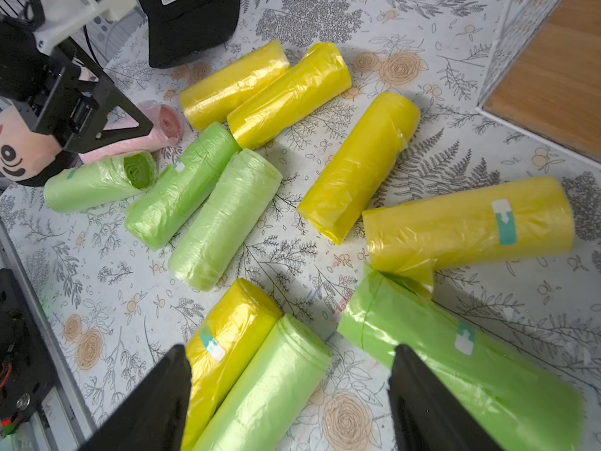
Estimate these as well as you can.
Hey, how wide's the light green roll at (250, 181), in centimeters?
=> 5.0 centimeters
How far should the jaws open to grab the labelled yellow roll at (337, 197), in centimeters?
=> 4.6 centimeters
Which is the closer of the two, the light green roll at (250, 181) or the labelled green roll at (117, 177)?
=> the light green roll
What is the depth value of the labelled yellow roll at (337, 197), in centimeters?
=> 25.4 centimeters
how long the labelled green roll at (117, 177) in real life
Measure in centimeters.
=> 15.0 centimeters
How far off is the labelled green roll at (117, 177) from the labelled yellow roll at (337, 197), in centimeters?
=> 26.7 centimeters
